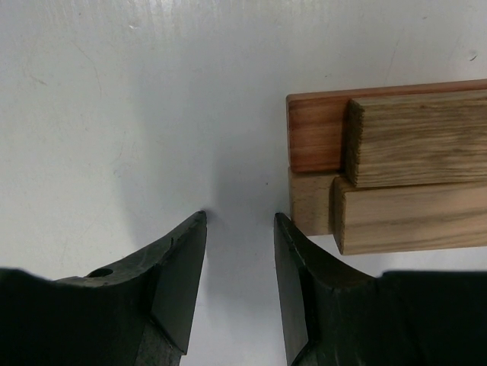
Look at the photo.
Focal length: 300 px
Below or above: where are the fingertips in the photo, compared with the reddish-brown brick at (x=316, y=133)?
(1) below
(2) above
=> (1) below
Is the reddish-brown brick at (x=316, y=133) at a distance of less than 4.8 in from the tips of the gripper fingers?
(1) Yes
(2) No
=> (1) Yes
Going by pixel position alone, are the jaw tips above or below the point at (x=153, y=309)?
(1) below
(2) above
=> (2) above
